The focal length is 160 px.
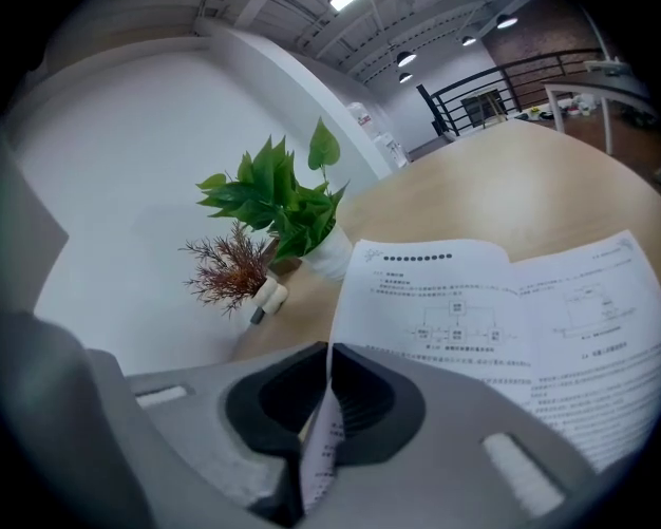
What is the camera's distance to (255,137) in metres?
0.713

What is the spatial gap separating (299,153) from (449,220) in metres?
1.066

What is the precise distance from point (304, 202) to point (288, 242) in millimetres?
69

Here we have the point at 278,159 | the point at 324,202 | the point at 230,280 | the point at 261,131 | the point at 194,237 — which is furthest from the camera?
the point at 261,131

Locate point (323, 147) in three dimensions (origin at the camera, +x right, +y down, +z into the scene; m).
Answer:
(-0.012, -0.197, 0.230)

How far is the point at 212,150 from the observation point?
0.540 m

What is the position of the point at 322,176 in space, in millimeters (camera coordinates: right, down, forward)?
(-58, -630, 1053)

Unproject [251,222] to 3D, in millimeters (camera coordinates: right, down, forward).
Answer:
(-127, -68, 236)

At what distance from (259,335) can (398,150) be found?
2.193m

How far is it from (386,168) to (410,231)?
1.385 meters

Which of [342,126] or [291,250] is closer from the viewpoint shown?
[291,250]

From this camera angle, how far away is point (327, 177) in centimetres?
114.3

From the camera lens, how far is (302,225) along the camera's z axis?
0.263 meters

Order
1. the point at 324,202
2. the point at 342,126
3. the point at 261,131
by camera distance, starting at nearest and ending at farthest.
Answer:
the point at 324,202
the point at 261,131
the point at 342,126

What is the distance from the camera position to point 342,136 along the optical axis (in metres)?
0.942

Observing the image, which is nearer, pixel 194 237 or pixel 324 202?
pixel 324 202

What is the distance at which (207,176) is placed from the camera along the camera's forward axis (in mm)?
519

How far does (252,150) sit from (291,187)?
774 mm

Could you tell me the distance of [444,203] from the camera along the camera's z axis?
0.257 m

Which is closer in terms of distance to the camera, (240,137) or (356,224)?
(356,224)

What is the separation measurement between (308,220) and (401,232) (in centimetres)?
17.9

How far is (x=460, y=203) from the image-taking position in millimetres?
224

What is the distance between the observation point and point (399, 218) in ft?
1.090
